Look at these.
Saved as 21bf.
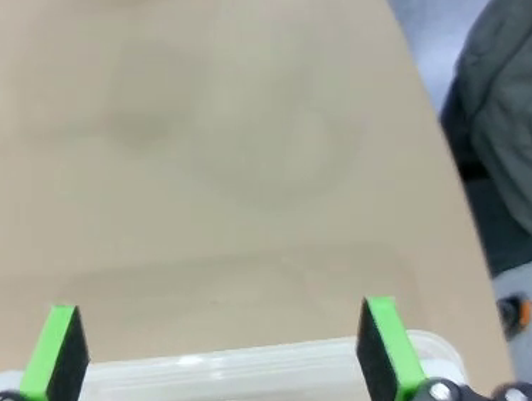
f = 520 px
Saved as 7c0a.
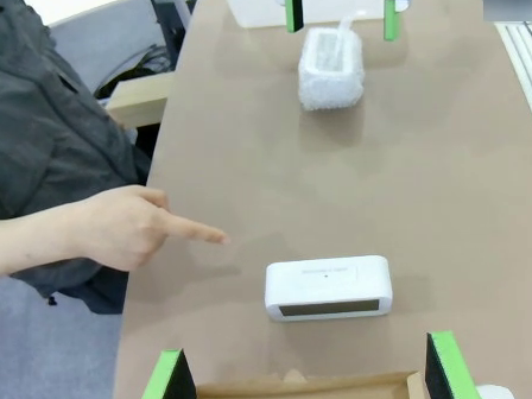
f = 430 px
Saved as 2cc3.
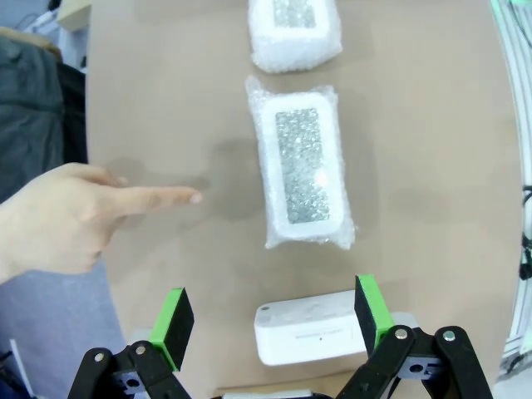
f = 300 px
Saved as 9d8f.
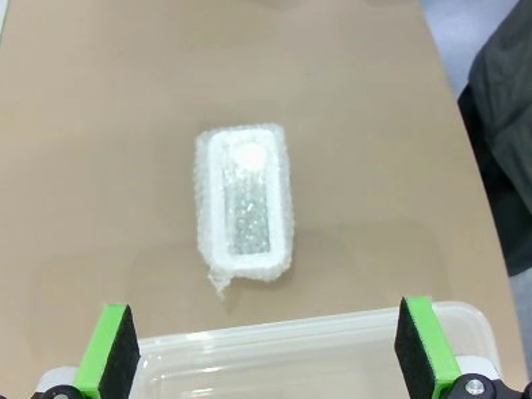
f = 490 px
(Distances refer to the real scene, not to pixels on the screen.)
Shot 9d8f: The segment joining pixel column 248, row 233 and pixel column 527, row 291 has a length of 1.34 m.
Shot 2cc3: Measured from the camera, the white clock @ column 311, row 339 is 0.28 m away.
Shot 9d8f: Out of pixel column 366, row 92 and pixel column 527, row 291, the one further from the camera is pixel column 527, row 291.
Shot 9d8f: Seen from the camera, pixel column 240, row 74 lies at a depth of 0.59 m.
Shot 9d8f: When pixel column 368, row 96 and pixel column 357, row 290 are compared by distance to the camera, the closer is pixel column 357, row 290.
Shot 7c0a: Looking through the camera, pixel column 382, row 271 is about 0.43 m away.
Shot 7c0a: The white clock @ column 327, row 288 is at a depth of 0.43 m.
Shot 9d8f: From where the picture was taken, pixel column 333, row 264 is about 0.51 m away.
